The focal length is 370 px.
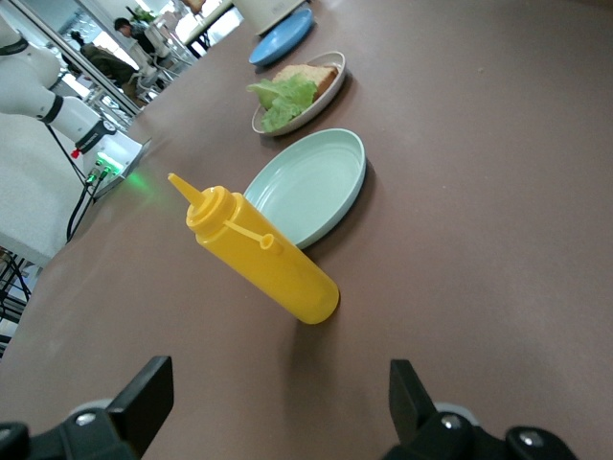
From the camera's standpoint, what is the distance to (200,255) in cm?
55.0

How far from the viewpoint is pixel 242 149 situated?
2.307 feet

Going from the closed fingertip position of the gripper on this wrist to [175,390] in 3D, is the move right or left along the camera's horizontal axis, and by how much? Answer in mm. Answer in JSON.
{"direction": "left", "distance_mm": 134}

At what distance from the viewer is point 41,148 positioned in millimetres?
1402

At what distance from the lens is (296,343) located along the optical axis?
1.113 ft

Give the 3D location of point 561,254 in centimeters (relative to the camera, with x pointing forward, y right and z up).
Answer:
(24.8, 17.1, -1.5)

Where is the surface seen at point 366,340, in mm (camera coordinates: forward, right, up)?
(298, 46, -87)

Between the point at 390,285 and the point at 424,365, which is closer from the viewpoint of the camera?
the point at 424,365

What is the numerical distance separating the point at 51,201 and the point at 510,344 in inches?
58.48

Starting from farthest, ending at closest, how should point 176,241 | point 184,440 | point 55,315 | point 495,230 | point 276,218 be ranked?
point 55,315
point 176,241
point 276,218
point 184,440
point 495,230

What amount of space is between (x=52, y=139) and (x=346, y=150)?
4.934 ft

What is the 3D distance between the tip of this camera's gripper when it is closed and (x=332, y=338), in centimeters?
16.0

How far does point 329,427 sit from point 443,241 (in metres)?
0.173

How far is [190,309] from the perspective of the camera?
0.480 meters

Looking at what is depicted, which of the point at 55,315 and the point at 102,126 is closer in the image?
the point at 55,315

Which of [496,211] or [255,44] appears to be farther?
[255,44]

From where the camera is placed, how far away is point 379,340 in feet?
0.954

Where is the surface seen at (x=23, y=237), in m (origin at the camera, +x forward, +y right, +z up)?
(1.117, -0.870, -0.016)

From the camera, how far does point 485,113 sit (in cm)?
37.5

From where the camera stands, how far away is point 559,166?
28.9 centimetres

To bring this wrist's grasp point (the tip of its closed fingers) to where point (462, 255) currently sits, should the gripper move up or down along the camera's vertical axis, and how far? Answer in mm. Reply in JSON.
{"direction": "up", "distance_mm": 41}

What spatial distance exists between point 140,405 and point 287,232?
326 millimetres

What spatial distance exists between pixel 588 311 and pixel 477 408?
0.088 m

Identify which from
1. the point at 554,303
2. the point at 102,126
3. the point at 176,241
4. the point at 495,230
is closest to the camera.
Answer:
the point at 554,303

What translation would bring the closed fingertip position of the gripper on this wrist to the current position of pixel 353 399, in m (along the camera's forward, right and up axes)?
(0.109, 0.044, -0.064)

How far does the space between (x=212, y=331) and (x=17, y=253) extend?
104.3cm

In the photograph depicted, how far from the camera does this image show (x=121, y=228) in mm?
846
